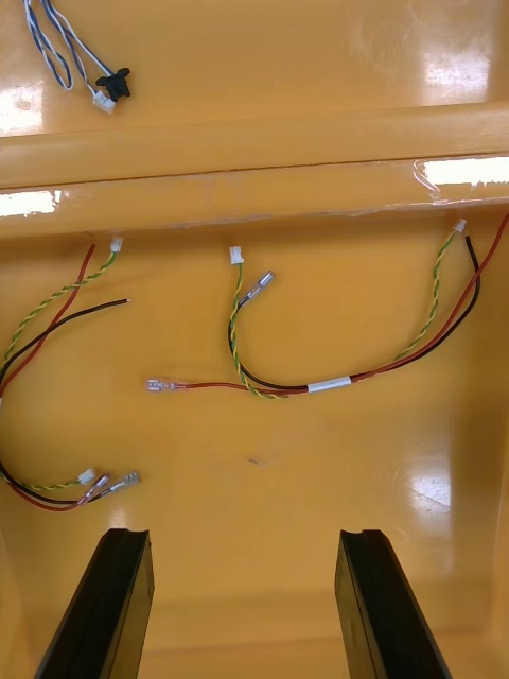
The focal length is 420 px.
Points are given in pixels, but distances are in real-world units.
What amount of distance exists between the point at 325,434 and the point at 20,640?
0.233 m

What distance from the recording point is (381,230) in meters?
0.205

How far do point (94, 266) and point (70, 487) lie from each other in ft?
0.414

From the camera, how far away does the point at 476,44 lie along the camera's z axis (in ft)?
0.605

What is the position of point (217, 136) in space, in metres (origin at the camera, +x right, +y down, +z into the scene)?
(-0.009, -0.065, 0.134)

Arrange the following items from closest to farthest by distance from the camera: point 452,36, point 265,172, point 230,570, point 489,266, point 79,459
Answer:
point 265,172
point 452,36
point 489,266
point 79,459
point 230,570

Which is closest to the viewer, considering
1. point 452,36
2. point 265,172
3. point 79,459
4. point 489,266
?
point 265,172

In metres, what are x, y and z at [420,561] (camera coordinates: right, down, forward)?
(0.110, 0.140, 0.260)

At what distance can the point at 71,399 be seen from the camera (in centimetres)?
22.3

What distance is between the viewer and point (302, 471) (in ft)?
0.784

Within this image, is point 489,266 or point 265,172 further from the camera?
point 489,266

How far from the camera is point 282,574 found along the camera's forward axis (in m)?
0.258

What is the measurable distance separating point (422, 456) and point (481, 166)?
6.43 inches

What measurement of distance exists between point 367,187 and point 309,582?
23.8cm

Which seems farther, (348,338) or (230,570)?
(230,570)

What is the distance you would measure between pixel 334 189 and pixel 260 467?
0.159 metres

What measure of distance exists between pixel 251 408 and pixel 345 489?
0.249 feet

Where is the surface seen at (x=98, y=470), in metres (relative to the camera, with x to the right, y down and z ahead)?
(-0.083, 0.074, 0.234)

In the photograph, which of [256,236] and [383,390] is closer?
[256,236]

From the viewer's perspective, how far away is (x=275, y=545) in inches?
9.93

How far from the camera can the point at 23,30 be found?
178 mm

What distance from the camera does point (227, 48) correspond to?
0.182 meters

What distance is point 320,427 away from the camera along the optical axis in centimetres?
23.2
